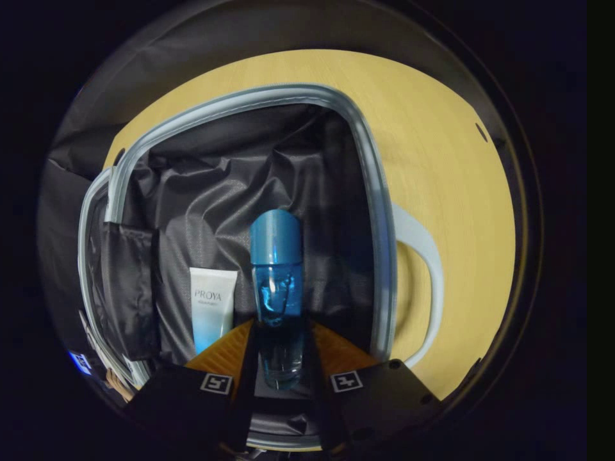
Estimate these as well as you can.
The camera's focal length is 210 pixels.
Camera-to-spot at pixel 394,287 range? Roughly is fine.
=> Roughly 111 millimeters
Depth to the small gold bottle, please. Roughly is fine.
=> I can't see the small gold bottle here.
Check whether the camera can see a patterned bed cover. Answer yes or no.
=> No
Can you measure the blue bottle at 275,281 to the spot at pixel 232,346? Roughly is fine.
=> Roughly 54 millimeters
